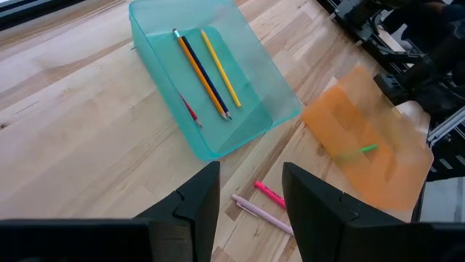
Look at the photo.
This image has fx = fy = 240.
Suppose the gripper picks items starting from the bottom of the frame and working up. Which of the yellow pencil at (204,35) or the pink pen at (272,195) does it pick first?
The pink pen.
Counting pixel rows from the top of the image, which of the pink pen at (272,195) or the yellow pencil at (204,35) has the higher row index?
The pink pen.
